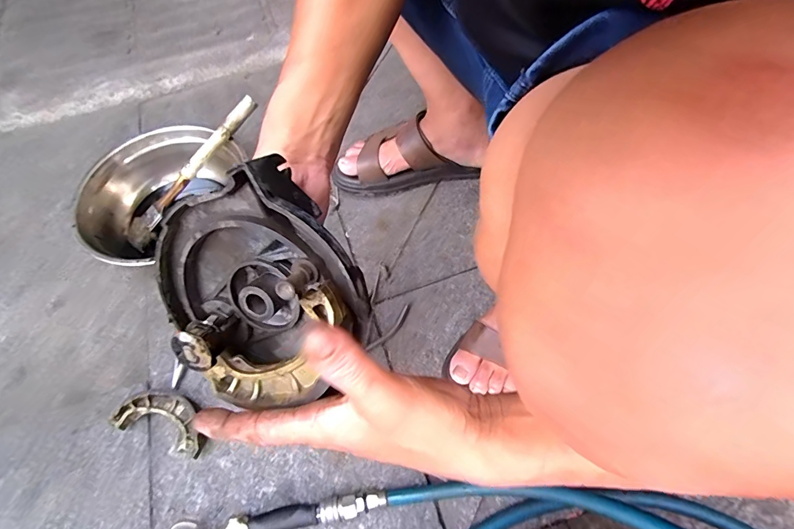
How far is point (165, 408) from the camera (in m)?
0.487
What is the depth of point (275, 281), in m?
0.250
